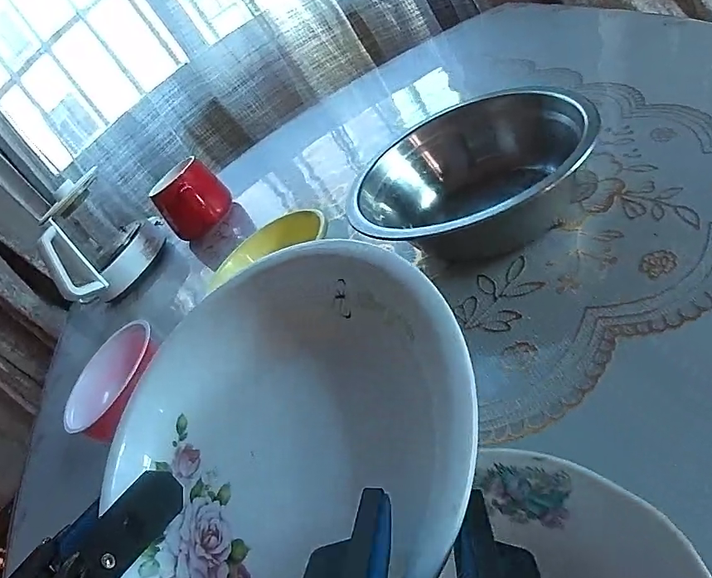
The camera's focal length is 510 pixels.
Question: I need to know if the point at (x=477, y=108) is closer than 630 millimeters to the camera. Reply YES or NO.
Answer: YES

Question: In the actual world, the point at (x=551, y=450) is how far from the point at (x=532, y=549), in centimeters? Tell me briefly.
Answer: The estimated distance from the point at (x=532, y=549) to the point at (x=551, y=450) is 6.2 centimeters.

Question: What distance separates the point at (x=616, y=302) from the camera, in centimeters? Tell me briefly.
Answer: From where the picture was taken, the point at (x=616, y=302) is about 23.6 centimeters away.

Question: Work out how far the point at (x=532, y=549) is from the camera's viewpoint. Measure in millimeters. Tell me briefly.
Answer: The camera is separated from the point at (x=532, y=549) by 146 millimeters.

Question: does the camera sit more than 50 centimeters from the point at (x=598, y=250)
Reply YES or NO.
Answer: NO

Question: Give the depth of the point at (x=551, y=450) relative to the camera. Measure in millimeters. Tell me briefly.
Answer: From the lens, the point at (x=551, y=450) is about 199 millimeters away.

